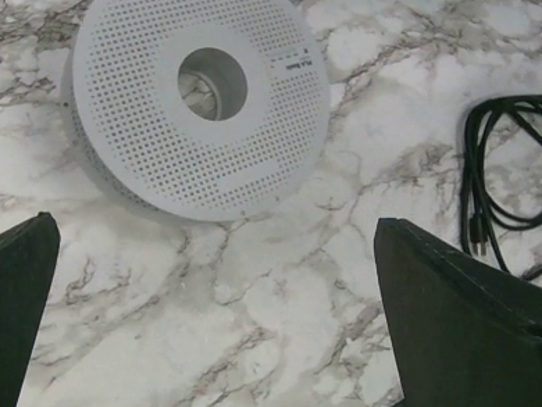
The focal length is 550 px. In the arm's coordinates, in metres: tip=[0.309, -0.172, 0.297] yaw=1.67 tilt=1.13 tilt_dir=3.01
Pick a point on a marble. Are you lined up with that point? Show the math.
Marble: at (206, 353)
Spot straight below the gripper: (70, 261)
Offset right in the image: about 0.108 m
Offset up in the image: about -0.072 m
Image right, in the arm's axes = (cos(yaw), sin(yaw)) = (cos(1.67), sin(1.67)) = (-0.099, 0.995)
Image up, in the arm's axes = (-sin(yaw), cos(yaw)) = (-0.995, -0.099)
Move = offset right * image right + offset up * image up = 0.108 * (-0.099, 0.995) + (-0.072) * (-0.995, -0.099) = (0.061, 0.115) m
New position = tip + move = (0.309, -0.172) + (0.061, 0.115) = (0.370, -0.057) m
Distance to move = sqrt(0.061^2 + 0.115^2) = 0.130 m
Lined up (within 0.02 m)? 0.130 >= 0.02, so no
